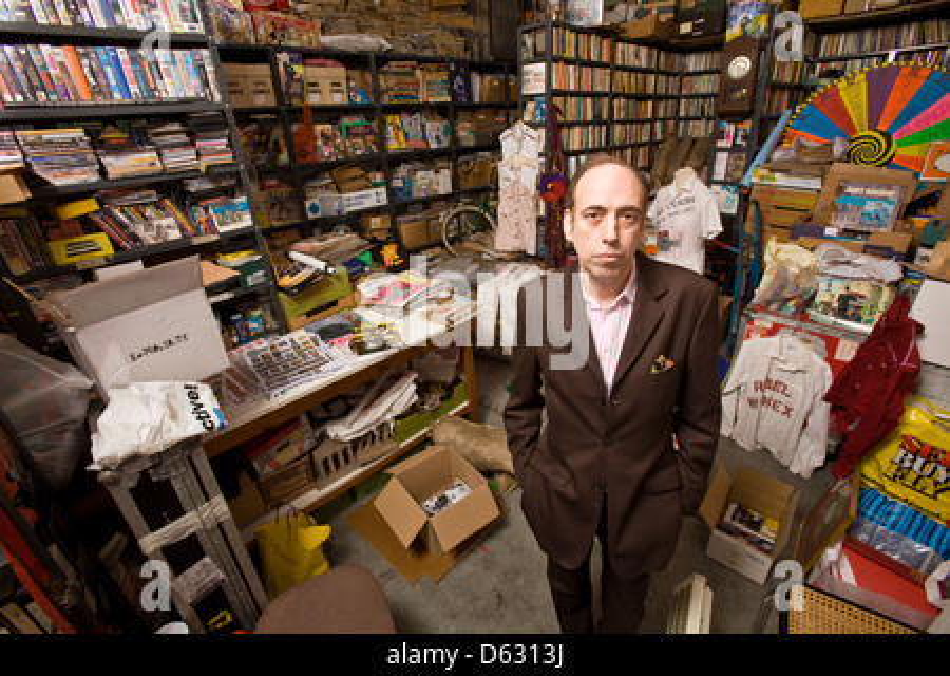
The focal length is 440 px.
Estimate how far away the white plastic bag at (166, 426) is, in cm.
124.0
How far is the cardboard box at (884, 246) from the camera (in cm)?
247.9
